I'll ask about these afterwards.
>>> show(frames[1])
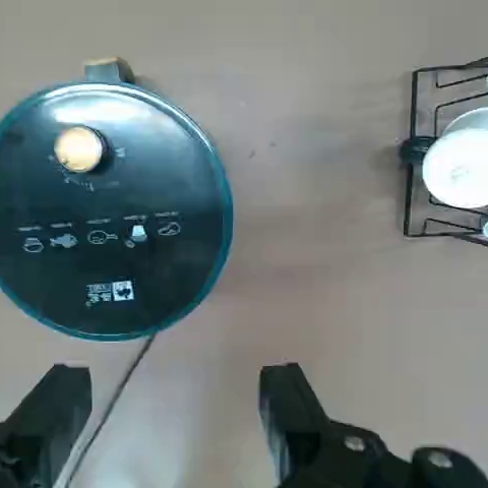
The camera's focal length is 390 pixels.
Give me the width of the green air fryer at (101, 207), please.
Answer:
The width of the green air fryer at (101, 207) is 0.209 metres.
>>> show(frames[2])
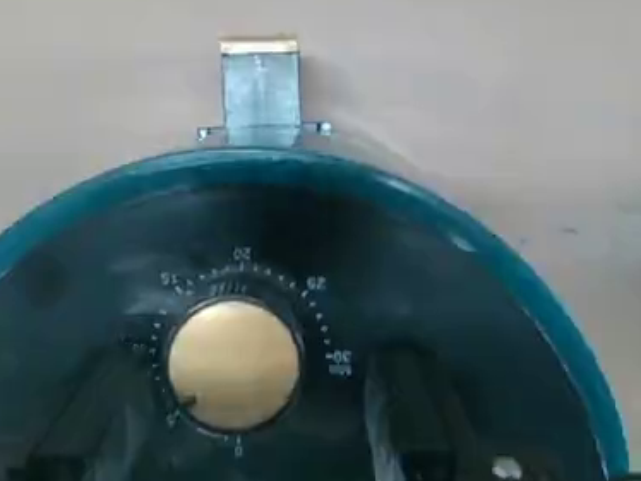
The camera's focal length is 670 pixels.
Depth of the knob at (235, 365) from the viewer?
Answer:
The depth of the knob at (235, 365) is 0.155 metres.
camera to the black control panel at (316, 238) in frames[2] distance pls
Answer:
Along the camera's viewing axis, the black control panel at (316, 238) in frames[2] is 0.173 metres out.
